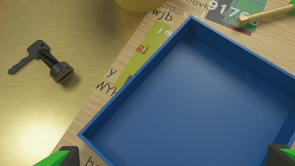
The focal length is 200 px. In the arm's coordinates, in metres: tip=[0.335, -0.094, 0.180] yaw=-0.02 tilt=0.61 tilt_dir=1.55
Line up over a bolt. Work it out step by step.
Bolt: at (57, 69)
Spot straight below the gripper: (162, 165)
Offset right in the image ≈ -0.103 m
Offset up in the image ≈ 0.088 m
Image right, in the arm's axes = (cos(yaw), sin(yaw)) = (cos(-0.02), sin(-0.02)) = (1.000, -0.020)
Image up, in the arm's axes = (-sin(yaw), cos(yaw)) = (0.020, 1.000)
Move = offset right * image right + offset up * image up = -0.103 * (1.000, -0.020) + 0.088 * (0.020, 1.000) = (-0.101, 0.090) m
Target = tip + move = (0.335, -0.094) + (-0.101, 0.090) = (0.234, -0.004) m
Length of the move = sqrt((-0.101)^2 + 0.090^2) = 0.135 m
Lined up before moving (within 0.02 m)? 0.135 >= 0.02, so no
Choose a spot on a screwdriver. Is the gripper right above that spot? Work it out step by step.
Screwdriver: at (267, 14)
Spot straight below the gripper: (162, 165)
Offset right in the image ≈ 0.129 m
Offset up in the image ≈ 0.163 m
Image right, in the arm's axes = (cos(yaw), sin(yaw)) = (cos(-0.02), sin(-0.02)) = (1.000, -0.020)
Image up, in the arm's axes = (-sin(yaw), cos(yaw)) = (0.020, 1.000)
Move = offset right * image right + offset up * image up = 0.129 * (1.000, -0.020) + 0.163 * (0.020, 1.000) = (0.132, 0.160) m
Target = tip + move = (0.335, -0.094) + (0.132, 0.160) = (0.467, 0.066) m
Length of the move = sqrt(0.132^2 + 0.160^2) = 0.207 m
Lined up (within 0.02 m)? 0.207 >= 0.02, so no
